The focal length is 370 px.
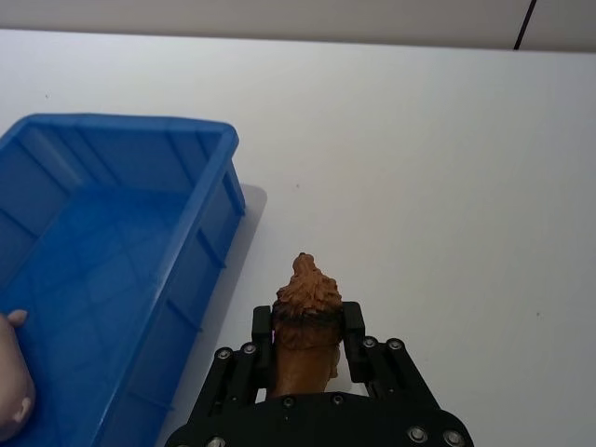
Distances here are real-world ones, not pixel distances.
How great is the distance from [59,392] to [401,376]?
208mm

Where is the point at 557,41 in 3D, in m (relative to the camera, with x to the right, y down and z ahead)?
(0.256, -0.179, 0.357)

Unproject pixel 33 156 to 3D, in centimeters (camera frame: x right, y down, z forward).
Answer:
(-20.3, -5.2, 28.1)

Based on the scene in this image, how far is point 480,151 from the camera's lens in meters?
0.298

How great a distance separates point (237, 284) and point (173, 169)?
0.103 m

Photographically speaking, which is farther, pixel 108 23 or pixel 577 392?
pixel 108 23

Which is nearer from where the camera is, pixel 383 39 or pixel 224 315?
pixel 224 315

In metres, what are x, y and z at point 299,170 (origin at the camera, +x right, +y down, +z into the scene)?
(0.003, -0.045, 0.310)

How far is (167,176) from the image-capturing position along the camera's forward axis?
0.289 meters

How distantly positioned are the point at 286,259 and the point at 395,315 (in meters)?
0.083

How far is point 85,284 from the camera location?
0.265 meters

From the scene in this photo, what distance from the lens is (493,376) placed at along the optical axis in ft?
0.664

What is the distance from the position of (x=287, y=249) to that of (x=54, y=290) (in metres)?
0.172

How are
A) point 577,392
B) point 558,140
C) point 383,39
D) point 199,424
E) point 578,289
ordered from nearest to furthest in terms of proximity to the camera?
point 199,424 → point 577,392 → point 578,289 → point 558,140 → point 383,39

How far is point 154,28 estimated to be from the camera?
0.480 metres

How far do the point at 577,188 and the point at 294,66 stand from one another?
28.4 cm

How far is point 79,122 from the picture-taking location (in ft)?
0.874

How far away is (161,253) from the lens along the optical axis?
27.4 cm

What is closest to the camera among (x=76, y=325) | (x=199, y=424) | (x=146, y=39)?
(x=199, y=424)

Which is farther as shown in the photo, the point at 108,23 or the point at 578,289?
the point at 108,23

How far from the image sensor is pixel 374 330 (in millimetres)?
226

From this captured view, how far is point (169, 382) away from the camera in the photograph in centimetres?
20.6

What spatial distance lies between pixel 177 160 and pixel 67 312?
131 mm
